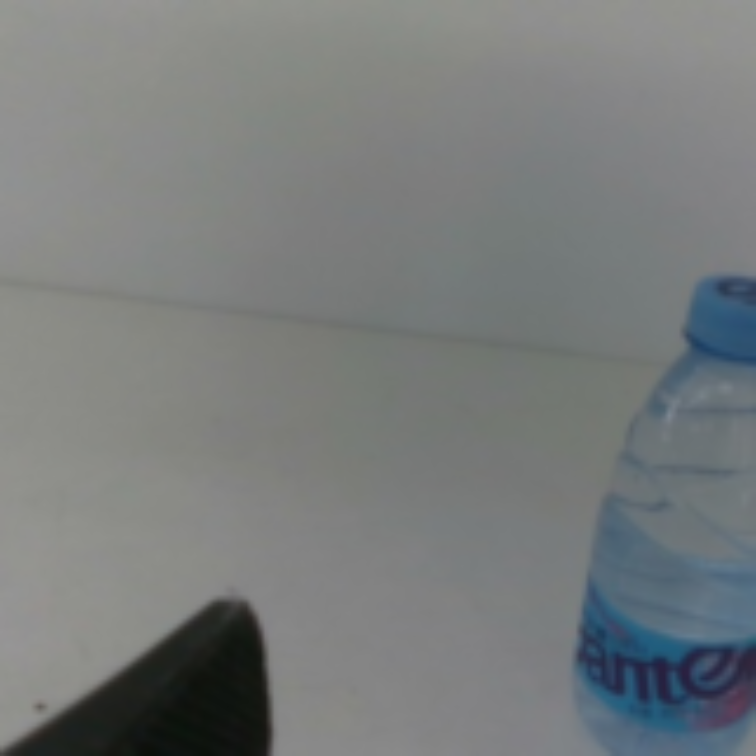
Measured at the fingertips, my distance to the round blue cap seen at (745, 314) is 18.0 centimetres.
